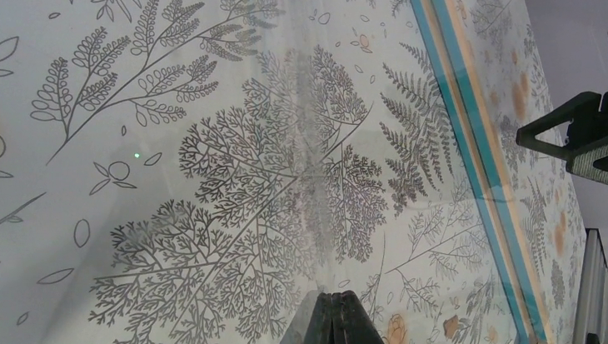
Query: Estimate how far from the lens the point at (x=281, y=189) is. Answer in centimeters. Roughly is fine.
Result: 15 cm
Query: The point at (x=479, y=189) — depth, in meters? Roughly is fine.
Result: 0.28 m
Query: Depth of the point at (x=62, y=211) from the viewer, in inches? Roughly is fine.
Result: 4 in
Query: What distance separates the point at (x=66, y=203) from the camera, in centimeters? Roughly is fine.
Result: 10 cm
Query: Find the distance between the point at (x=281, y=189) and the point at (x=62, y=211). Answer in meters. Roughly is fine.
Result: 0.08 m
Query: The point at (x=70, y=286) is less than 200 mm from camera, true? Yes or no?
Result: yes
